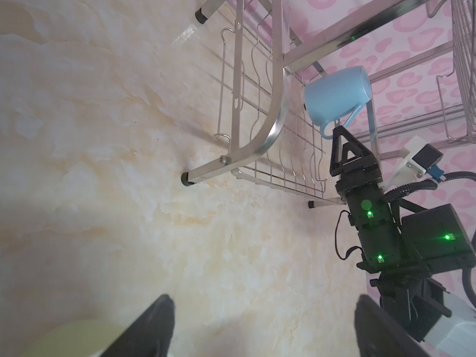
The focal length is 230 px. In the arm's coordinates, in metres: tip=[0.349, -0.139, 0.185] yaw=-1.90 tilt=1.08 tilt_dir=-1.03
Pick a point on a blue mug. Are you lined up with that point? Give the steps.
Blue mug: at (336, 97)
Going straight down, the gripper lands at: (107, 277)
Error right in the picture ≈ 0.277 m
Error up in the picture ≈ 0.265 m
Picture right, in the arm's axes = (cos(yaw), sin(yaw)) = (cos(-1.90), sin(-1.90)) = (-0.323, -0.946)
Picture up, in the arm's axes = (-sin(yaw), cos(yaw)) = (0.946, -0.323)
Move = error right · picture right + error up · picture up = 0.277 · (-0.323, -0.946) + 0.265 · (0.946, -0.323) = (0.161, -0.348) m
Goal = tip + move = (0.349, -0.139) + (0.161, -0.348) = (0.510, -0.487) m
Length of the move = √(0.161² + (-0.348)²) = 0.383 m
Lined up (within 0.02 m)? 0.383 ≥ 0.02, so no
